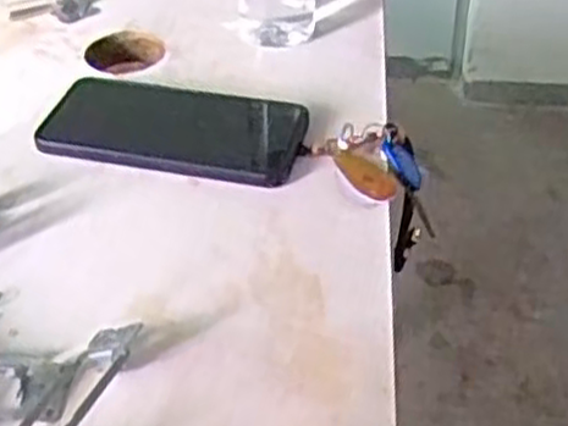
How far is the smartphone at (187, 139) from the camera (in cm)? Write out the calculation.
Edge pixels: (49, 113), (303, 149)
True size across the view ≈ 16.7 cm
Apparent size = sqrt((303 - 49)^2 + (149 - 113)^2) = 257 px
Focal length ≈ 900 px
Distance from the camera = focal length * true size / apparent size = 900 * 16.7 / 257 = 58.5 cm
